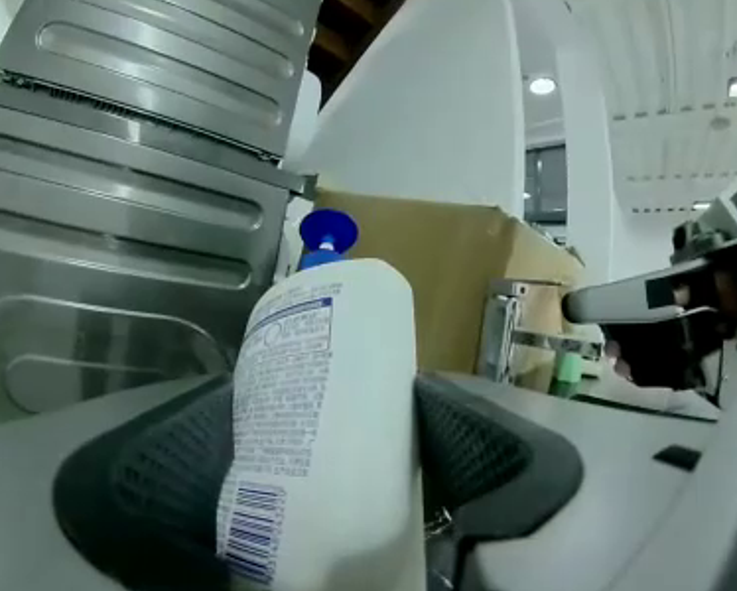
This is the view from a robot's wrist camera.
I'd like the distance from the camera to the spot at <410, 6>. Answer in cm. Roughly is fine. 119 cm.
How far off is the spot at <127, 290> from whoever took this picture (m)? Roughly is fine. 0.32 m.
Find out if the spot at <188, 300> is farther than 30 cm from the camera Yes.
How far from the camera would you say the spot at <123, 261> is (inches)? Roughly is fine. 12 in.
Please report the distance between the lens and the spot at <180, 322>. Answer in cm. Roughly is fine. 38 cm.
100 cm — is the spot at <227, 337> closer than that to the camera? Yes.
